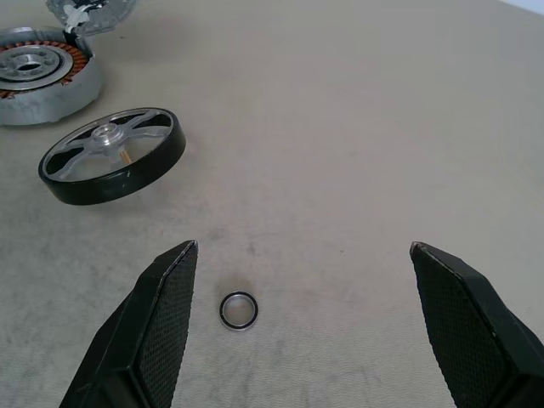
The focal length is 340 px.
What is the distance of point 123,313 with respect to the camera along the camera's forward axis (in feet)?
0.234

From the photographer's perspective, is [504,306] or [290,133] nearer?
[504,306]

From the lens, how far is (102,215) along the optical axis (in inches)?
7.31

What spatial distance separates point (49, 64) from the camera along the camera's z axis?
9.37 inches

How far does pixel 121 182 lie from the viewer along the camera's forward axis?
0.162 m

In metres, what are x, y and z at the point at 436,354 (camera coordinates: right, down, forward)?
(0.043, 0.038, 0.084)

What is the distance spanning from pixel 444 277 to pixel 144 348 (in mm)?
72

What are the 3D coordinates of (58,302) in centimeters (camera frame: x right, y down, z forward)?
(-9.7, 4.6, 15.4)

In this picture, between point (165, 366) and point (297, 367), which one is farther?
point (297, 367)

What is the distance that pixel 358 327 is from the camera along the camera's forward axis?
155 mm

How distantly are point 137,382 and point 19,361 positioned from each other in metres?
0.117

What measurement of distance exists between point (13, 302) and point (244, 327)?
108mm

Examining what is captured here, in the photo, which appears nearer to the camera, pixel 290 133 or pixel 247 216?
pixel 247 216

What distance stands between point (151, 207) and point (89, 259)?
41 millimetres

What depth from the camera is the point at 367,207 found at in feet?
0.661

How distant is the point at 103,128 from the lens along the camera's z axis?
0.197 meters

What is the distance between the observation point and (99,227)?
18.1cm
